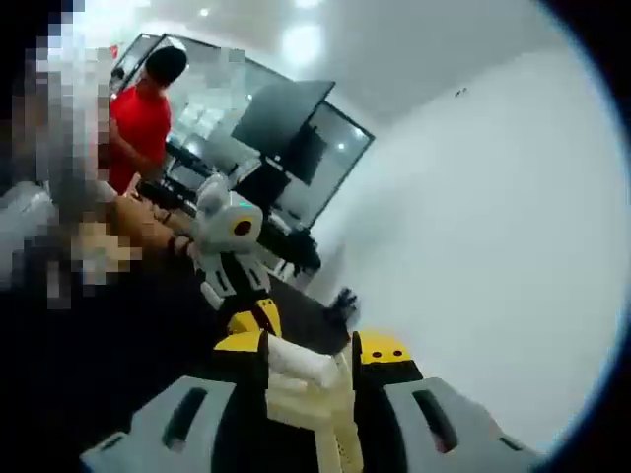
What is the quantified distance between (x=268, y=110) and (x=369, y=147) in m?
2.04

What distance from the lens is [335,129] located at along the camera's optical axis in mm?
2532

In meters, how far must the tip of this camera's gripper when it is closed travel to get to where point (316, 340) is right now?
0.52

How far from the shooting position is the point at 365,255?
1.03 metres

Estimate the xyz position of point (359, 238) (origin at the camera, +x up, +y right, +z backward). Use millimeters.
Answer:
(-16, 274, -1213)

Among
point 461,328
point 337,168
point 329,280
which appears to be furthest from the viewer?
point 337,168

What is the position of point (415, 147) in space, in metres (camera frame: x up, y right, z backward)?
(0.603, 0.697, -1.205)

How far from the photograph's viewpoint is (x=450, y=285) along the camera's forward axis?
1.511 ft

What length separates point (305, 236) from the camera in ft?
5.18

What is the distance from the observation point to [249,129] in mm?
877

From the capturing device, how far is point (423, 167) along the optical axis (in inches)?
38.28

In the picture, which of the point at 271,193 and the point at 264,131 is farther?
the point at 271,193

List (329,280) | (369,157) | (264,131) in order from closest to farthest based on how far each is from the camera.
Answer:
(264,131) → (329,280) → (369,157)

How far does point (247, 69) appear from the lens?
228.0 centimetres

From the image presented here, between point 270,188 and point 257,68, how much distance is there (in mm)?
2471

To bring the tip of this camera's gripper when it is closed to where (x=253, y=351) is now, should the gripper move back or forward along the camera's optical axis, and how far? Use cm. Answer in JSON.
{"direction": "back", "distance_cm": 4.9}

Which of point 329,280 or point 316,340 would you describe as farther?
point 329,280

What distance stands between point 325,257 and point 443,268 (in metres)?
1.08

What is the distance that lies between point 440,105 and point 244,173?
1515 mm

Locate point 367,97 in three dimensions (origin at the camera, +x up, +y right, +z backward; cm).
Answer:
(160.1, 62.7, -196.2)

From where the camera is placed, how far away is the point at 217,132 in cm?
249.2

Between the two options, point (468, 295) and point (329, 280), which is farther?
point (329, 280)

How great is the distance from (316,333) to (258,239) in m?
0.97

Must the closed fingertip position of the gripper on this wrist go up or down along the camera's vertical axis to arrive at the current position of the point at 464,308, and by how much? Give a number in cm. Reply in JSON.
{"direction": "down", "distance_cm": 11.5}

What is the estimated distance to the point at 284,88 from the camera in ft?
2.61

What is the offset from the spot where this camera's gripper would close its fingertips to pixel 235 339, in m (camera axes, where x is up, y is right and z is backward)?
(0.006, -0.048, 0.041)

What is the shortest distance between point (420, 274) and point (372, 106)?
7.367ft
